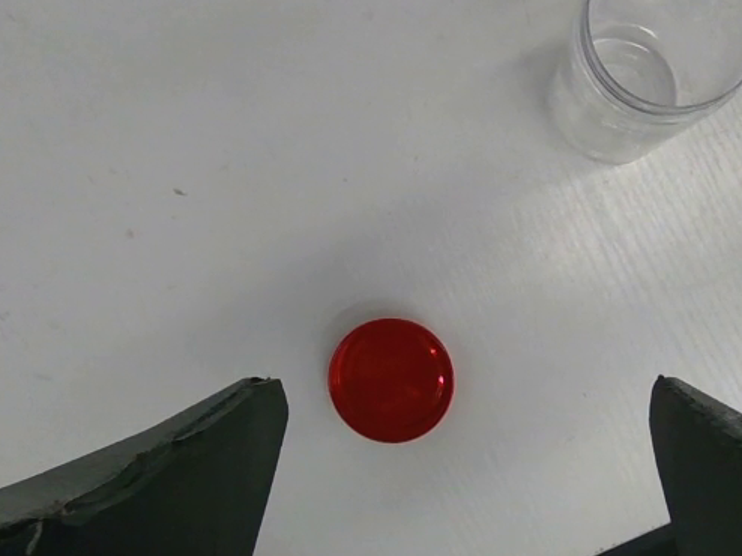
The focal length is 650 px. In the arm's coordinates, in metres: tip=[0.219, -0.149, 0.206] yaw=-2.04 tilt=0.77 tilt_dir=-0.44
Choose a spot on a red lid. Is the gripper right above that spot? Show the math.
Red lid: pixel (392, 365)
Going straight down, the gripper lands at: (480, 310)
Offset right in the image ≈ -0.045 m
Offset up in the image ≈ -0.028 m
Image right, in the arm's axes = (cos(yaw), sin(yaw)) = (cos(-2.04), sin(-2.04)) = (-0.452, -0.892)
Image up, in the arm's axes = (-sin(yaw), cos(yaw)) = (0.892, -0.452)
Move = offset right * image right + offset up * image up = -0.045 * (-0.452, -0.892) + (-0.028) * (0.892, -0.452) = (-0.005, 0.053) m
Goal = tip + move = (0.219, -0.149) + (-0.005, 0.053) = (0.214, -0.096) m
Distance to move = sqrt((-0.005)^2 + 0.053^2) = 0.053 m
Lined up (within 0.02 m)? 0.053 >= 0.02, so no
